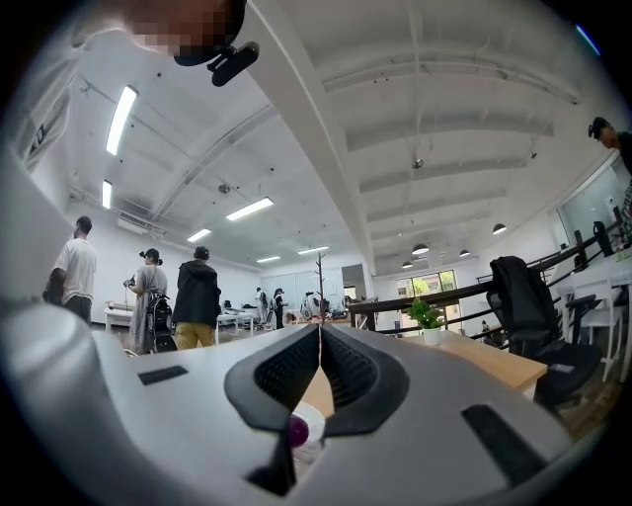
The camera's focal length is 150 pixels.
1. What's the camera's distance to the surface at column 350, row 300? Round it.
469 cm
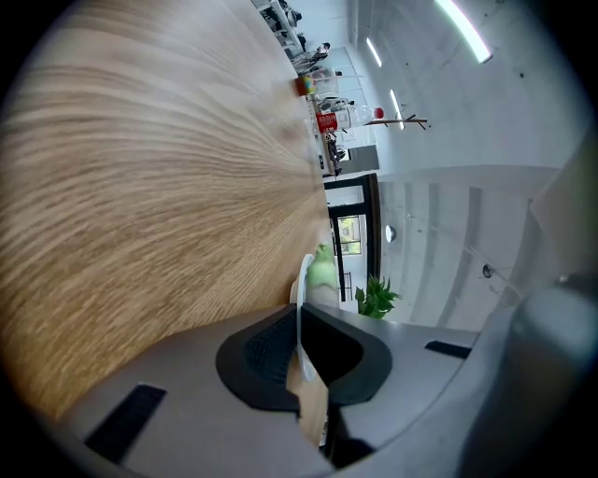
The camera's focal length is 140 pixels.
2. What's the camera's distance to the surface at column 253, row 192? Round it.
10 cm
